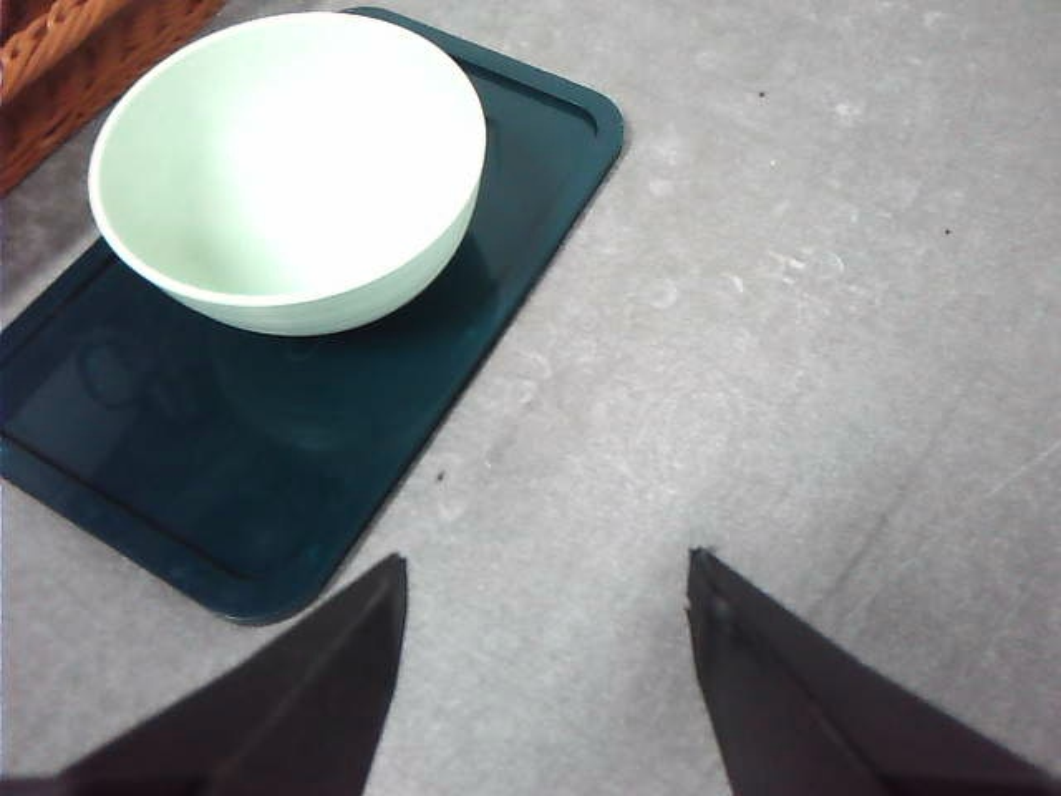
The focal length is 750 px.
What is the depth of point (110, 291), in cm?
30.0
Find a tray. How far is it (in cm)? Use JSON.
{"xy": [229, 456], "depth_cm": 26.9}
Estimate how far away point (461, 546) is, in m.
0.259
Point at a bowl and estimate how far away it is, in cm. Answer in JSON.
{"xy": [285, 174], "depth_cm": 31.2}
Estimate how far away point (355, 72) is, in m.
0.298
